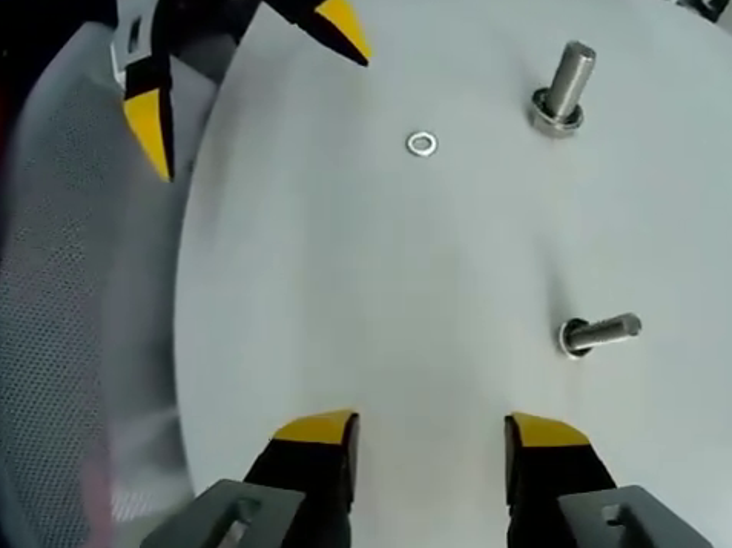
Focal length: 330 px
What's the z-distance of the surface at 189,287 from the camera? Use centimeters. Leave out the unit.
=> 19.1
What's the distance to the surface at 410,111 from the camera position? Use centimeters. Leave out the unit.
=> 19.8
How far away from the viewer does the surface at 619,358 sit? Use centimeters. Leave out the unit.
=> 13.1
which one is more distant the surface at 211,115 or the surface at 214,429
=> surface at 211,115
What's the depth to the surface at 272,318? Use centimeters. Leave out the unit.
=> 17.3
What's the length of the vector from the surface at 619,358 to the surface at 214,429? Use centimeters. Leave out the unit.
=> 23.1
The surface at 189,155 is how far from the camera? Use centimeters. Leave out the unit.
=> 23.3
